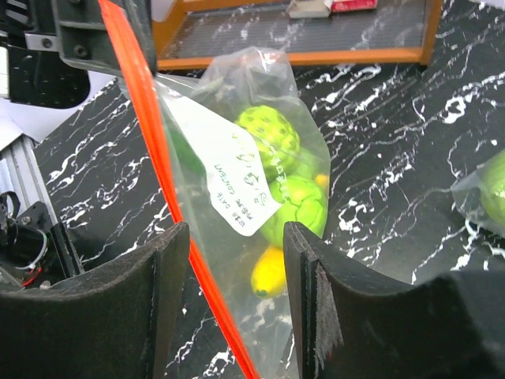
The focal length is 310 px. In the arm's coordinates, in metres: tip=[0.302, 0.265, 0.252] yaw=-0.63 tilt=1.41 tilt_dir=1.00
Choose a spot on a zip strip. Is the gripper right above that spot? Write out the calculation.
Zip strip: pixel (150, 133)
Spot straight below the gripper: (310, 305)
Offset right in the image ≈ -0.037 m
Offset up in the image ≈ 0.046 m
Image right, in the arm's axes = (cos(yaw), sin(yaw)) = (cos(-0.63), sin(-0.63)) = (0.808, -0.589)
Image up, in the arm's axes = (-sin(yaw), cos(yaw)) = (0.589, 0.808)
Move = offset right × image right + offset up × image up = -0.037 × (0.808, -0.589) + 0.046 × (0.589, 0.808) = (-0.003, 0.059) m
Goal = tip + move = (0.302, 0.265) + (-0.003, 0.059) = (0.299, 0.324) m
Distance to move = √((-0.003)² + 0.059²) = 0.059 m
Lined up (within 0.02 m)? 0.059 ≥ 0.02, so no
